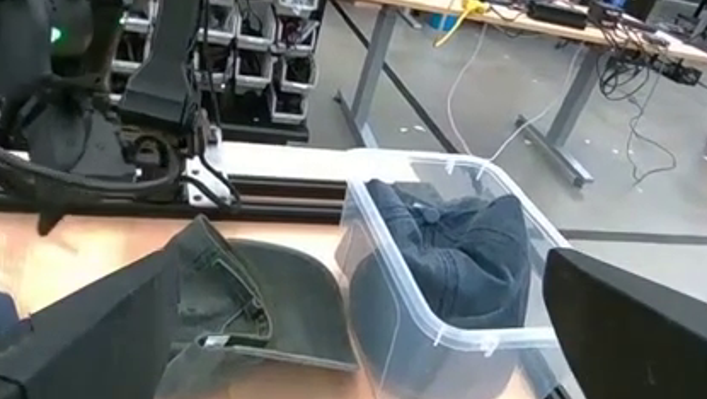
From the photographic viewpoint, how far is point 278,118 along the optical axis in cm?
248.0

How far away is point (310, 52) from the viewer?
94.43 inches

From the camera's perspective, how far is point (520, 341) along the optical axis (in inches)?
16.15

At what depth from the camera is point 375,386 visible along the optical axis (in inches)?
19.95

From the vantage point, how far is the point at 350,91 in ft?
10.782

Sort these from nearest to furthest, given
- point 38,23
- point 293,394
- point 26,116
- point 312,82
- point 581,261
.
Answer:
point 581,261 < point 38,23 < point 26,116 < point 293,394 < point 312,82

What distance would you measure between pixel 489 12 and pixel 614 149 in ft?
5.630

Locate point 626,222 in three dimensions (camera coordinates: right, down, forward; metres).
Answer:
(1.350, 0.112, 2.876)

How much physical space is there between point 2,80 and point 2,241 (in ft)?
1.132

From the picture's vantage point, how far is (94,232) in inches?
23.34

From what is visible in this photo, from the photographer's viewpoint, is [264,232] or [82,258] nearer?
[82,258]

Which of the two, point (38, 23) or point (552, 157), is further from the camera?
point (552, 157)

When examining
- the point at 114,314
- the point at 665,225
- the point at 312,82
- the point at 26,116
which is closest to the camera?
the point at 114,314

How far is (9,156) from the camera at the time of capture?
0.308 m

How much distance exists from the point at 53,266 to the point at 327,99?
2.667 metres

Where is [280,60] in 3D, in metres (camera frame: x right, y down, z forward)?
(-0.331, -0.617, 2.406)

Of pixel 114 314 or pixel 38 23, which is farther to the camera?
pixel 38 23

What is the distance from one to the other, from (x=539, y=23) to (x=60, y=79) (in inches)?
100.03

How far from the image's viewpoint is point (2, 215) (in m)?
0.577

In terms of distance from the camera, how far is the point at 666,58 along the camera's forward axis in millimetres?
2863

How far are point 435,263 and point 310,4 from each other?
202.0cm

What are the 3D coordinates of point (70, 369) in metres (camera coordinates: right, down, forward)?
(-0.035, 0.021, 0.065)

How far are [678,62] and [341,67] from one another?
185.4 cm
